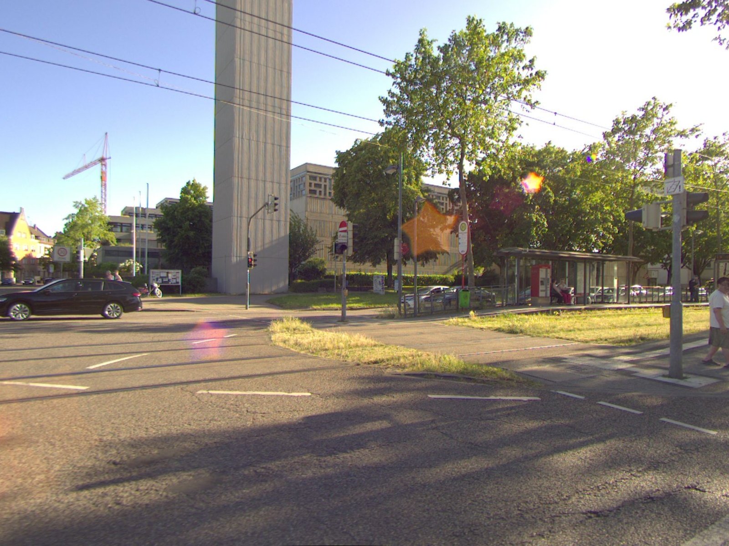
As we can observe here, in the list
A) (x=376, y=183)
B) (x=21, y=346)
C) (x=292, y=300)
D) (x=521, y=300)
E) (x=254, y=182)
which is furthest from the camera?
(x=376, y=183)

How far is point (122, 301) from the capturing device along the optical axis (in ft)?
54.0

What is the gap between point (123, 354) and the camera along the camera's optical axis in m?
7.54

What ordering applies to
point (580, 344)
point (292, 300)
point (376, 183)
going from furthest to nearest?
point (376, 183), point (292, 300), point (580, 344)

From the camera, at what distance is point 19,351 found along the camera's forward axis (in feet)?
24.7

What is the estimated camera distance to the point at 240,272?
35067 mm

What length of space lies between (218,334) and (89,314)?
8706 mm

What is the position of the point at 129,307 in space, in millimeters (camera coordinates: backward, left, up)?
(-16565, 8971, -1269)

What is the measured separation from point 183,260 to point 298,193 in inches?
784

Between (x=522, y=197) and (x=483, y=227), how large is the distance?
642cm

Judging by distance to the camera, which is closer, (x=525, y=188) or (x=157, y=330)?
(x=157, y=330)

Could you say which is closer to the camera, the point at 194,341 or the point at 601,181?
the point at 194,341

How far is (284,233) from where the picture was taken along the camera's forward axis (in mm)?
37346

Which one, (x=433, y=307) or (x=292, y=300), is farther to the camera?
(x=292, y=300)

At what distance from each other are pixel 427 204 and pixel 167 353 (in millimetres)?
42523

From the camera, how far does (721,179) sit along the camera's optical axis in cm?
3425

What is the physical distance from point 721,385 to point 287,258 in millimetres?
37775

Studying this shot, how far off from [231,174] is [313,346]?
28.9 metres

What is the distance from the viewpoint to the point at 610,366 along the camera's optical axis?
7677 millimetres

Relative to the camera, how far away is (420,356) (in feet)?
24.5

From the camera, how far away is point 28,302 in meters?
14.7

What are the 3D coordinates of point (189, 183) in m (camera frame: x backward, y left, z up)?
(-65.15, 26.02, 12.79)

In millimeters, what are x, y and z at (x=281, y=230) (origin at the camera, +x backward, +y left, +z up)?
(-37297, 6970, 3430)
